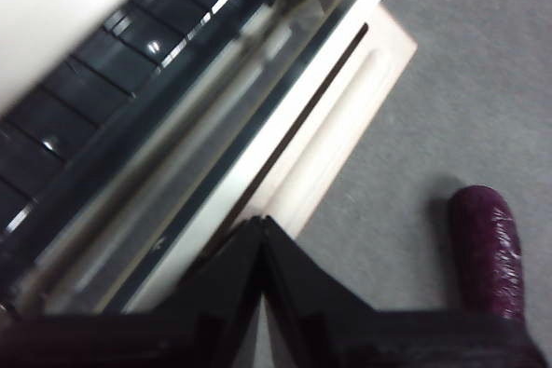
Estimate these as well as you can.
What left-right shift would put the TCP in line with the handle seen at (347, 116)? From here, 3.2 centimeters right.
vertical distance from gripper axis to the handle seen at (347, 116) (tool frame)? Just 2.5 centimeters up.
